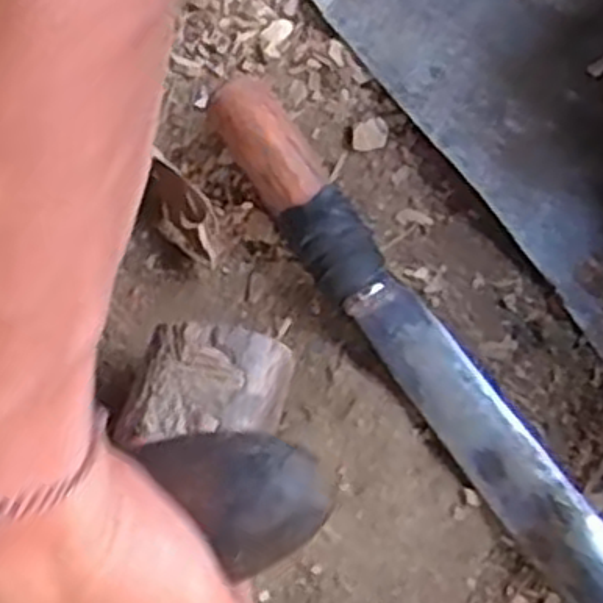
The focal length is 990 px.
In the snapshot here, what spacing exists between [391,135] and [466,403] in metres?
0.159

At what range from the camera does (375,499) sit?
47.2cm

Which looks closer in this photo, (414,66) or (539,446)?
(539,446)

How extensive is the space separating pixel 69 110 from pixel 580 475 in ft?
1.218

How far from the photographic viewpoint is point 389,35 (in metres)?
0.556

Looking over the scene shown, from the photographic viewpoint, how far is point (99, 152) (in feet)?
0.585

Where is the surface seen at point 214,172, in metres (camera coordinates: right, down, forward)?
(-0.048, -0.072, 0.552)

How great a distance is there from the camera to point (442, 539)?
47.1 cm

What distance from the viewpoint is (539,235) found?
50.9cm

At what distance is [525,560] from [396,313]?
131mm

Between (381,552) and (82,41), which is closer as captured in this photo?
(82,41)

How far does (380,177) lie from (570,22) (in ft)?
0.494

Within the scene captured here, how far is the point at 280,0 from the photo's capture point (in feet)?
1.903

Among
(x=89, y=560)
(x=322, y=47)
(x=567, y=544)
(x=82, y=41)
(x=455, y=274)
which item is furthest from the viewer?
(x=322, y=47)

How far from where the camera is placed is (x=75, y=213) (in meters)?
0.180

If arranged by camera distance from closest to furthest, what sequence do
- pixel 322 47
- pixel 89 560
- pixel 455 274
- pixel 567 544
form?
pixel 89 560 → pixel 567 544 → pixel 455 274 → pixel 322 47

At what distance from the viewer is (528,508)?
46.6 centimetres

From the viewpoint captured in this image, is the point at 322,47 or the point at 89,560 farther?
the point at 322,47

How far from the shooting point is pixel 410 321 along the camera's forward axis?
1.635 feet

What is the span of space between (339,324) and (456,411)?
7.5 cm

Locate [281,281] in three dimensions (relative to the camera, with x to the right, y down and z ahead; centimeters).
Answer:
(-1.0, -1.1, 52.5)

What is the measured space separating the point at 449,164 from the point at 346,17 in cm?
11.1

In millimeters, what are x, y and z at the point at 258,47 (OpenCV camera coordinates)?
(-25, -148, 570)
